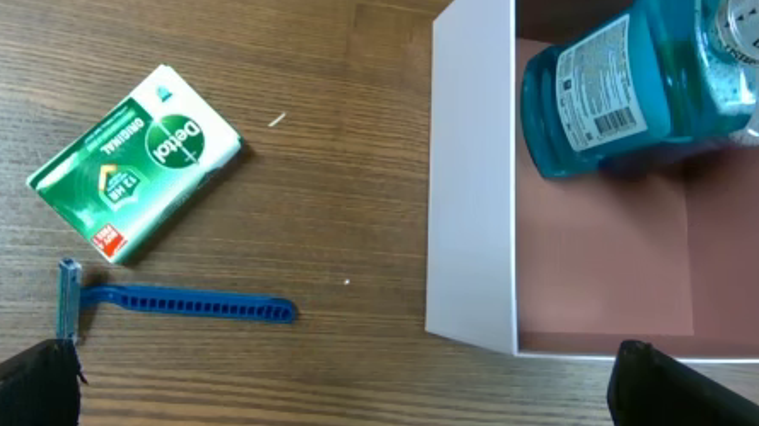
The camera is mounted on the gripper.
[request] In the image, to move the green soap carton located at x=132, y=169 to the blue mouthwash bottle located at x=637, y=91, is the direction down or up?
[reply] up
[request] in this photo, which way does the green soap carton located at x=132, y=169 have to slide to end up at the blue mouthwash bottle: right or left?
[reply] right
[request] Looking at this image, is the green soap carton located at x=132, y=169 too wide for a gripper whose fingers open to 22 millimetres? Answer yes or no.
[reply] yes
